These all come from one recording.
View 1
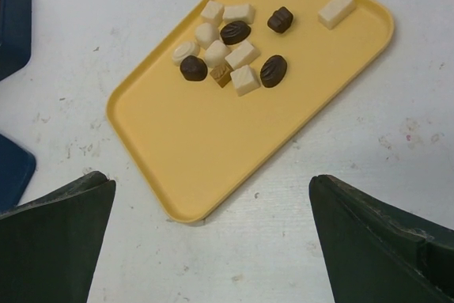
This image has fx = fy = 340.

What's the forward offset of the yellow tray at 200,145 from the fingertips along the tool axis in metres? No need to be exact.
0.16 m
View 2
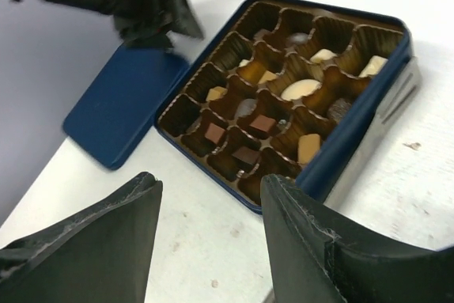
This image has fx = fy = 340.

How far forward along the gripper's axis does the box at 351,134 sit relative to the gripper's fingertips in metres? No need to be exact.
0.08 m
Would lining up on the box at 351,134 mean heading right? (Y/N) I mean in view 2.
Y
